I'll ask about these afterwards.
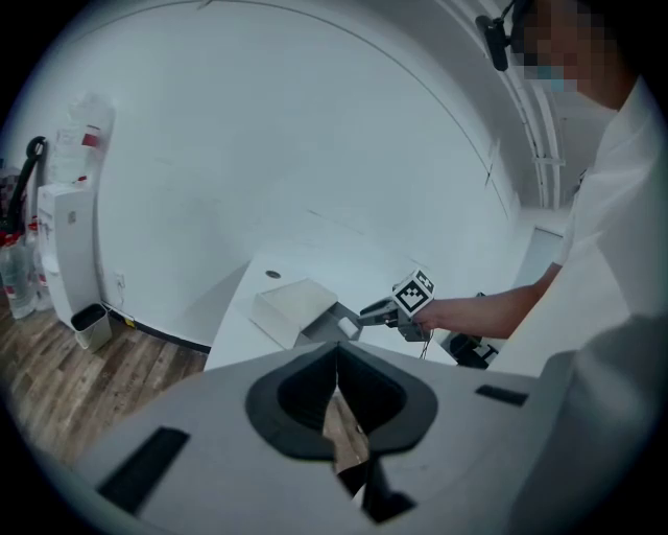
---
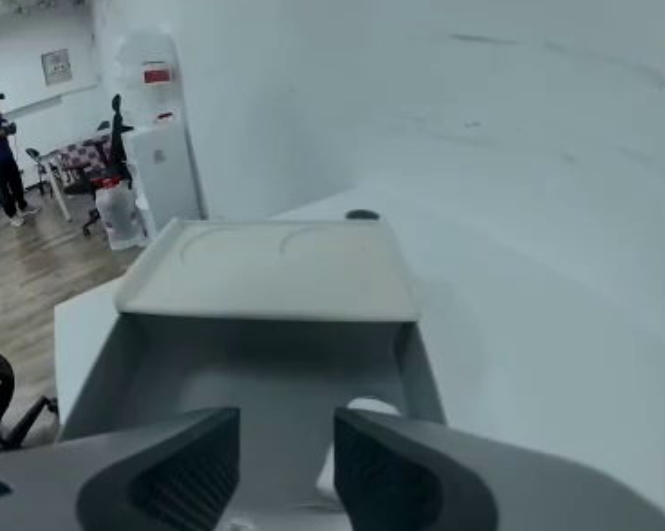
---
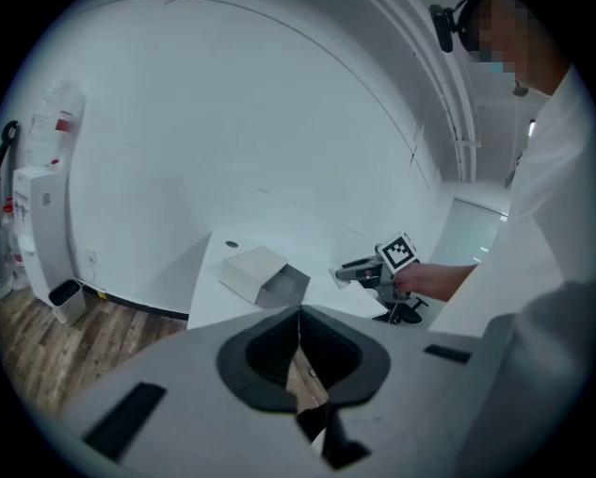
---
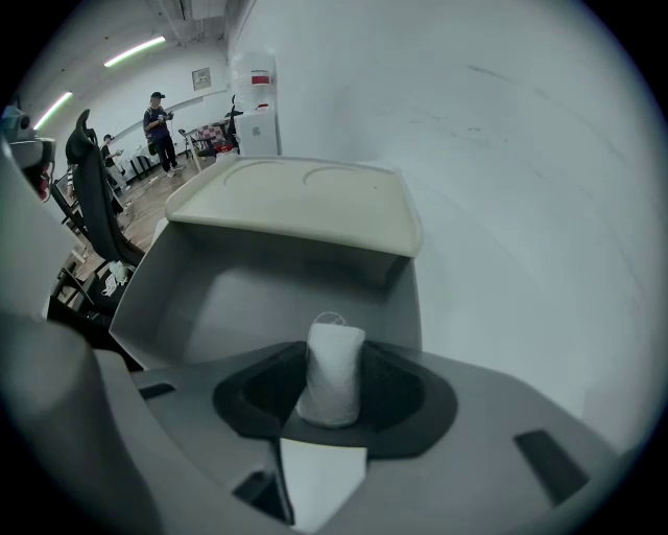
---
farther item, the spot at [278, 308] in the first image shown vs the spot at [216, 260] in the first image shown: the spot at [216, 260] in the first image shown
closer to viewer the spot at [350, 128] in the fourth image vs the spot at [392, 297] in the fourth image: the spot at [392, 297] in the fourth image
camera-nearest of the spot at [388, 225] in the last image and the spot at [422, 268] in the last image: the spot at [388, 225] in the last image
